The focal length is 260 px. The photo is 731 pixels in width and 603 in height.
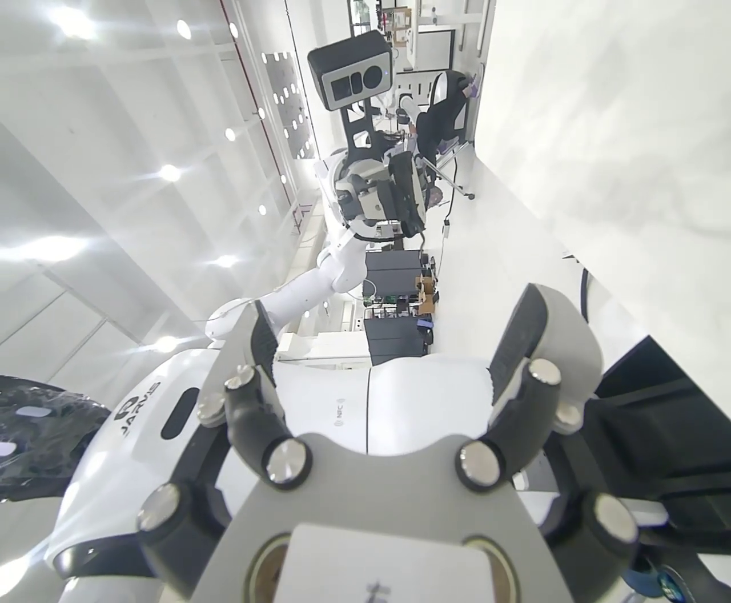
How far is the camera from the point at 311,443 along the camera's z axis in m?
0.062

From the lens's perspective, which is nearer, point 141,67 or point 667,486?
point 667,486

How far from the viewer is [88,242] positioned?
3.539m

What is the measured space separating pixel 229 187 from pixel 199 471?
260.39 inches

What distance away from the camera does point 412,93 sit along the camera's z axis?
2833mm

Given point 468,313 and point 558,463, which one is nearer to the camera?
point 558,463

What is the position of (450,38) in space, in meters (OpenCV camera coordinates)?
(0.690, -2.653, 2.774)

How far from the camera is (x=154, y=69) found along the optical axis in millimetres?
4142

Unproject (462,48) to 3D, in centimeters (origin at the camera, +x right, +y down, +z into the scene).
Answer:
(76.0, -237.1, 258.8)

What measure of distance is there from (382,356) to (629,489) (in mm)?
4885

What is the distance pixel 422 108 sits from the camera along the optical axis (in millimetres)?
2818

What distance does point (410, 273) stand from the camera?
16.176 ft

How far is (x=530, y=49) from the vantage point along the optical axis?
0.356 m

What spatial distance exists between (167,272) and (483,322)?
196.93 inches

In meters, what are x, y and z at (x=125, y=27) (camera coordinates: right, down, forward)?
(-3.930, -3.810, 3.758)

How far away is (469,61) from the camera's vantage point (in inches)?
94.88

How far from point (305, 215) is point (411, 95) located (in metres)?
5.467

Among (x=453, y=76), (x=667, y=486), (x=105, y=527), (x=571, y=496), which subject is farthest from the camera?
(x=453, y=76)

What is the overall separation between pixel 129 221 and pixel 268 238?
2.819 m

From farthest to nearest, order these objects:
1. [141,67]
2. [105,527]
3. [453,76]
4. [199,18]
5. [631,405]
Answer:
1. [199,18]
2. [141,67]
3. [453,76]
4. [631,405]
5. [105,527]

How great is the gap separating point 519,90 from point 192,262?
18.689ft

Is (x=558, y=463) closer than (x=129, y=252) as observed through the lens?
Yes

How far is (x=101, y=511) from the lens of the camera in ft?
0.972
